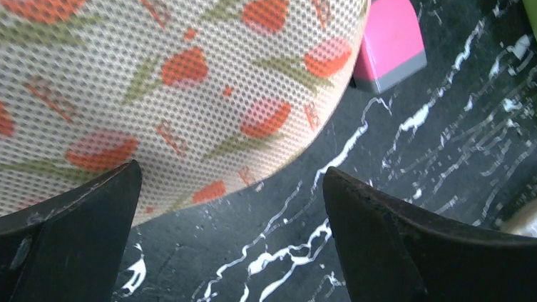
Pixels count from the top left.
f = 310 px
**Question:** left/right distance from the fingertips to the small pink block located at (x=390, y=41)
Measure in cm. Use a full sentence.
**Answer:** Seen from the wrist camera, the small pink block located at (x=390, y=41) is offset from the fingertips by 9.5 centimetres to the right.

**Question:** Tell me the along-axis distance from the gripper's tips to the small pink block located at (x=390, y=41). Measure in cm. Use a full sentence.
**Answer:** Moving straight along its axis, the tool tip reaches the level of the small pink block located at (x=390, y=41) after 7.9 centimetres.

